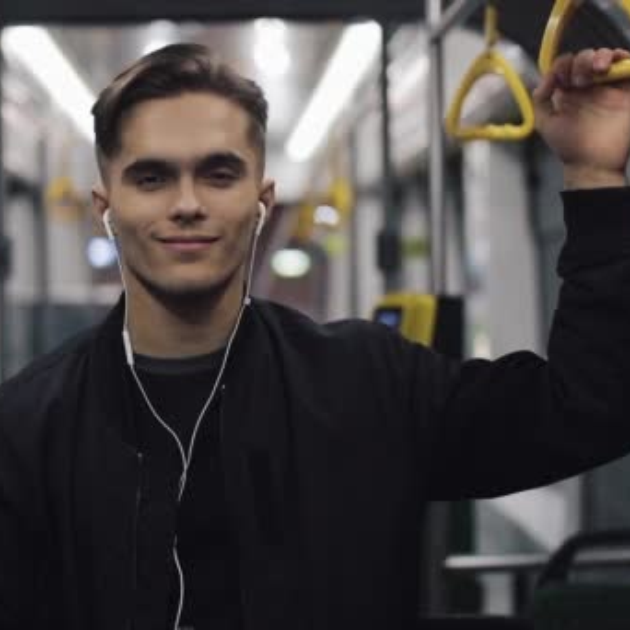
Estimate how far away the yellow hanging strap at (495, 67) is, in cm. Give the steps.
Edge pixels: (489, 4), (489, 140)
Real size ≈ 23.2 cm
Apparent size = 140 − 4 = 136 px
Focal length ≈ 1120 px
Depth = focal length × real size / apparent size = 1120 × 23.2 / 136 = 191.1 cm
